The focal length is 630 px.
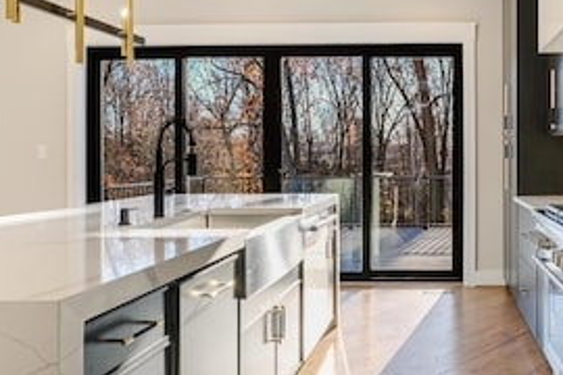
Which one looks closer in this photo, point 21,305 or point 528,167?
point 21,305

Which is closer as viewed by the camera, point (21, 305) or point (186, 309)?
point (21, 305)

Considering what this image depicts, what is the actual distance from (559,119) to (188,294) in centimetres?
278

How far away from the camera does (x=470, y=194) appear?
536cm

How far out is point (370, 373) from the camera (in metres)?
3.36

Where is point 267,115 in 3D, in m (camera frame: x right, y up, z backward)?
(-0.08, 0.67, -5.96)

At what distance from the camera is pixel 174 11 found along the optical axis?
6086 mm

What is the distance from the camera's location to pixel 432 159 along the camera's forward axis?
221 inches

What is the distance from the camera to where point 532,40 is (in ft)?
13.8

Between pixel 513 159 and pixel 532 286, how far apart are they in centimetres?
115

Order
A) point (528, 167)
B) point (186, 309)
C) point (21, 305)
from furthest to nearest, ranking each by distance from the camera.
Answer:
point (528, 167) > point (186, 309) > point (21, 305)

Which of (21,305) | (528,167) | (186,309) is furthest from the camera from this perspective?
(528,167)

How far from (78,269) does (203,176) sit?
4613 mm

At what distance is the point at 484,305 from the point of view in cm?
467

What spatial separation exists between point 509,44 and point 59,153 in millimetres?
4184

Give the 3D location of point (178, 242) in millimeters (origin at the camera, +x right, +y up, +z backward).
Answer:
(-282, -159, -2006)

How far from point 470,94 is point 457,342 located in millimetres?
2408

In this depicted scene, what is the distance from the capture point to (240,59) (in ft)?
19.8

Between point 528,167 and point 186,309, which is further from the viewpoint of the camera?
point 528,167

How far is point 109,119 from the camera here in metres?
6.49

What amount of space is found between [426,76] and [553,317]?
127 inches

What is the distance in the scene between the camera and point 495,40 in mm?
5268

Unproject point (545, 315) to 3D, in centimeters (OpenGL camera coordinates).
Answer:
(133, -66, -302)
